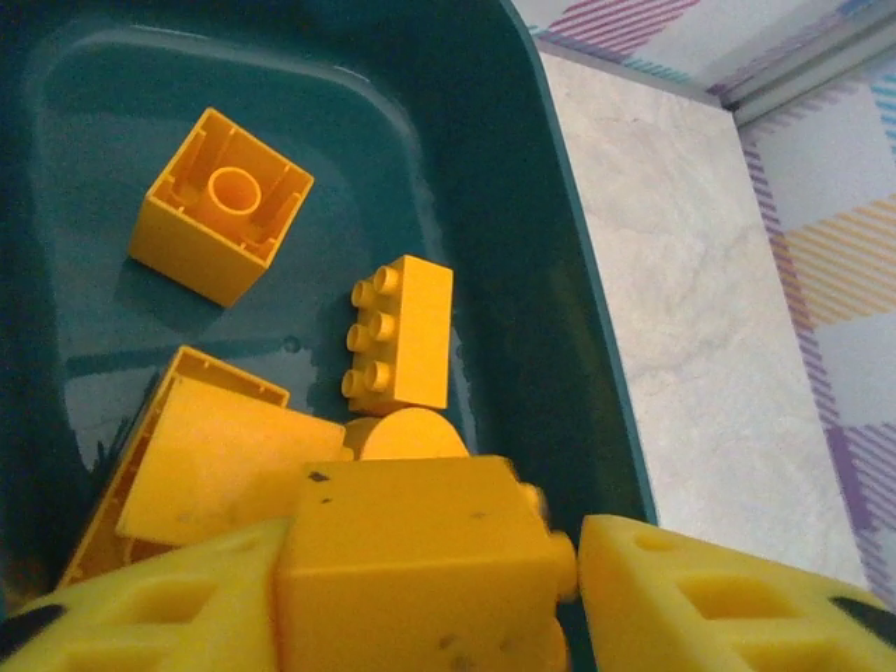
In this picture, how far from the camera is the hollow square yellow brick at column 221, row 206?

Approx. 13.6 cm

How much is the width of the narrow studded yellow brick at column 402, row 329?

Approx. 3.6 cm

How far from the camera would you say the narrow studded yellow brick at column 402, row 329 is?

Approx. 17.2 cm

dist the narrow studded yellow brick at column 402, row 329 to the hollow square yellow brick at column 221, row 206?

Approx. 6.3 cm

